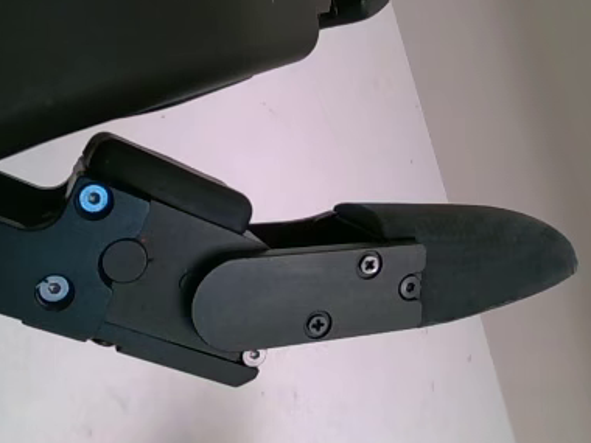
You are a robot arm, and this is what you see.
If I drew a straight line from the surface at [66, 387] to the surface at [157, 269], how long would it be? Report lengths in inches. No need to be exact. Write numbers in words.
Six inches.
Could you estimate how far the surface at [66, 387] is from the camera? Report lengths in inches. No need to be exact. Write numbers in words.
Eight inches.
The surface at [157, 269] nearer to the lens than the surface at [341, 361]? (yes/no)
Yes.
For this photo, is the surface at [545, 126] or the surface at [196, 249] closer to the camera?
The surface at [196, 249].
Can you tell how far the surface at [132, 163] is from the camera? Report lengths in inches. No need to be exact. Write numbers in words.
Three inches.
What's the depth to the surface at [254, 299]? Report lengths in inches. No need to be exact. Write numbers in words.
Three inches.
